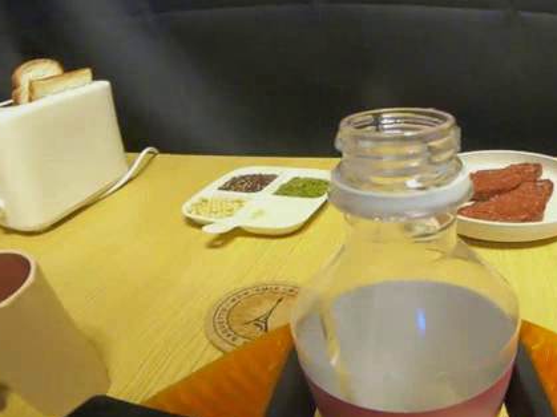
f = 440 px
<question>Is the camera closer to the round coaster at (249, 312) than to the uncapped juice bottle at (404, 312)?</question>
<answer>no</answer>
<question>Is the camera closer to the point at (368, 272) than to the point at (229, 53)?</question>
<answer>yes</answer>
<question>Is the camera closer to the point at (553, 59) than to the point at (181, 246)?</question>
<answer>no</answer>
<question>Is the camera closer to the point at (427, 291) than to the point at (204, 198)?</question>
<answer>yes</answer>
